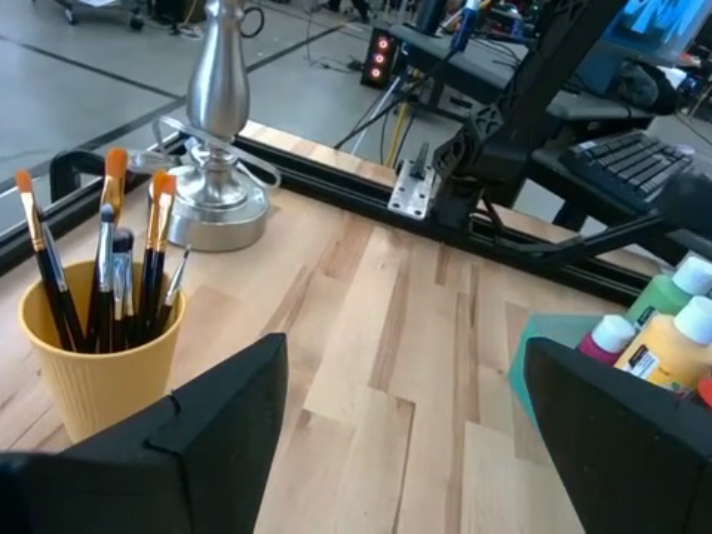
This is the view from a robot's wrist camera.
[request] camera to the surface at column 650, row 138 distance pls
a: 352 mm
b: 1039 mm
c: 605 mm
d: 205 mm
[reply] b: 1039 mm
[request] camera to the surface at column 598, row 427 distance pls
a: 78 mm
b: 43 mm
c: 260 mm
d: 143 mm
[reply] a: 78 mm
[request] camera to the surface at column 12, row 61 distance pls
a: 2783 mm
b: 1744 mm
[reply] a: 2783 mm
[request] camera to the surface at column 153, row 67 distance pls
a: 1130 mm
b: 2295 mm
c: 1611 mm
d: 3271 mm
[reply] d: 3271 mm
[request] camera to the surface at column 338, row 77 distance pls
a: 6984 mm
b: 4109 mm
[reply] b: 4109 mm
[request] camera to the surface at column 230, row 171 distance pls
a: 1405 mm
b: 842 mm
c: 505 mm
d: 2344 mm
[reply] c: 505 mm
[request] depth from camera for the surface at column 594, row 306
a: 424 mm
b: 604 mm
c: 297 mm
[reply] b: 604 mm
